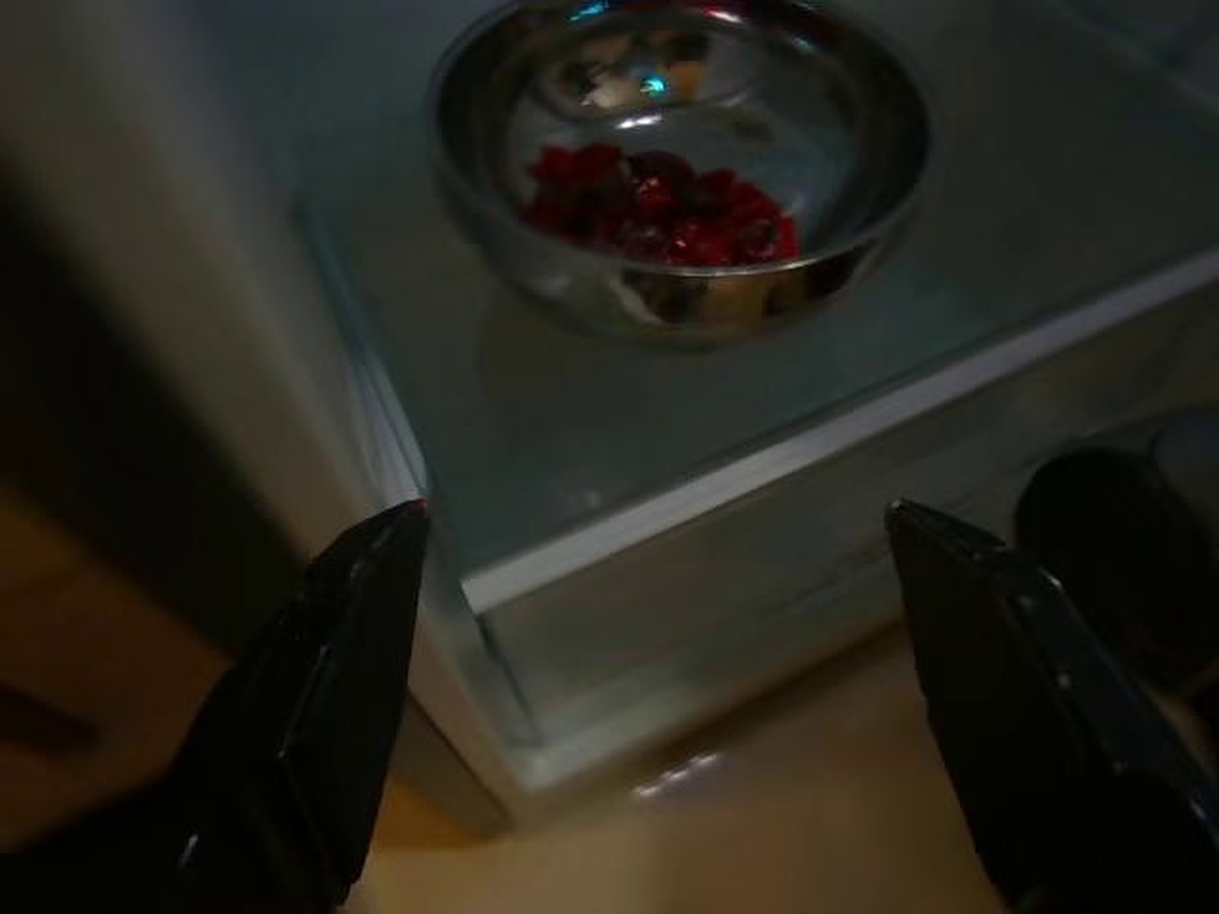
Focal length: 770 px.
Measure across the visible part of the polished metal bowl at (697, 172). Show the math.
True size ≈ 16.1 cm
Edge pixels: (437, 172), (926, 172)
Size in the image = 926 - 437 = 489 px
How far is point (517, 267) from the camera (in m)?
0.242
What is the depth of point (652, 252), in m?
0.277
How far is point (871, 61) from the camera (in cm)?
28.1
